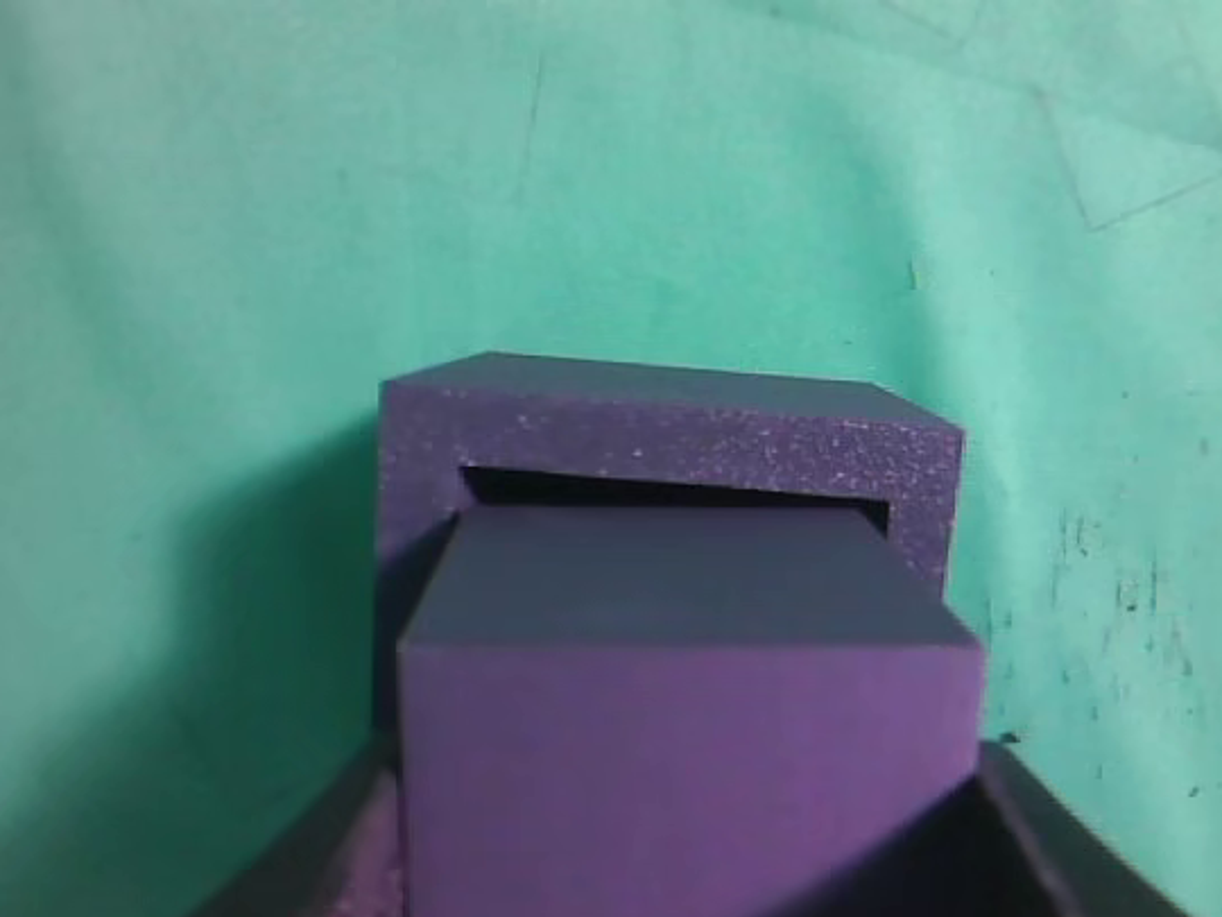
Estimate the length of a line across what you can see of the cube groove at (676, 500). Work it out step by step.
Actual span: about 6.0 cm
Endpoints: (470, 485), (888, 516)
Span in pixels = sqrt((888 - 470)^2 + (516 - 485)^2) = 419 px
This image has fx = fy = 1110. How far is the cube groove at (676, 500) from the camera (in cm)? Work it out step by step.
Depth = focal length * actual span / span in pixels = 1110 * 6.0 / 419 = 15.9 cm
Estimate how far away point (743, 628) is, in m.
0.108
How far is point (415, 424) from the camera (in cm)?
15.2
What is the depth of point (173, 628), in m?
0.242
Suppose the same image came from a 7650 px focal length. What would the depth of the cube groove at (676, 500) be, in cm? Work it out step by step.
Depth = focal length * actual span / span in pixels = 7650 * 6.0 / 419 = 109.5 cm
